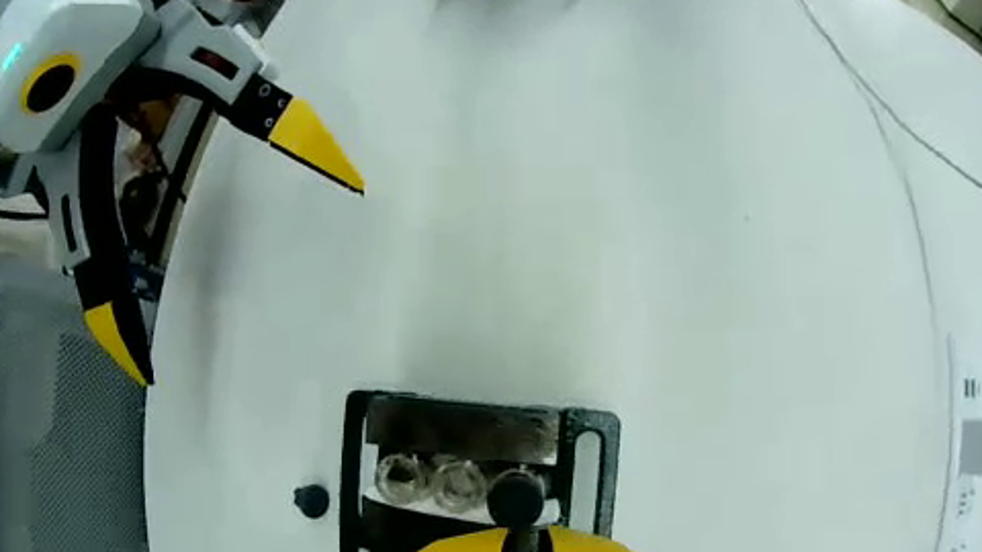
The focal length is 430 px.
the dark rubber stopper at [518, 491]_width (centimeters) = 1.9
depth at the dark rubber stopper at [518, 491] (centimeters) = 13.8
